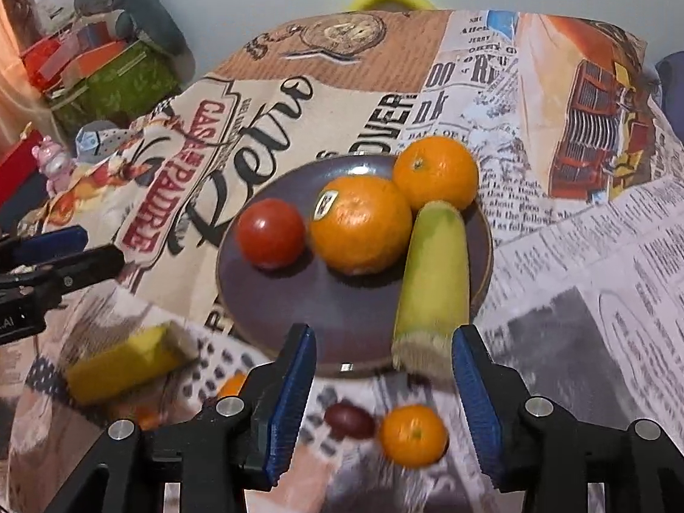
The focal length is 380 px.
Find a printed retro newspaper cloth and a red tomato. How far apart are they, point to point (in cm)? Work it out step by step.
Printed retro newspaper cloth: pixel (636, 268), depth ≈ 22.2 cm
Red tomato: pixel (272, 231), depth ≈ 24.1 cm
Gap in the image plane ≈ 25.3 cm
Depth gap = 24.1 - 22.2 = 1.9 cm
Straight-line distance = √(gap in the image plane² + depth gap²) = √(25.3² + 1.9²) = 25.4 cm
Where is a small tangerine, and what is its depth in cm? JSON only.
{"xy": [414, 435], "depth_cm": 16.5}
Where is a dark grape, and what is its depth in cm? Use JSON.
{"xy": [351, 420], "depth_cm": 18.2}
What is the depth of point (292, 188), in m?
0.306
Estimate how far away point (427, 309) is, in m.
0.177
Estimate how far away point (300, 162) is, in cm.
36.0
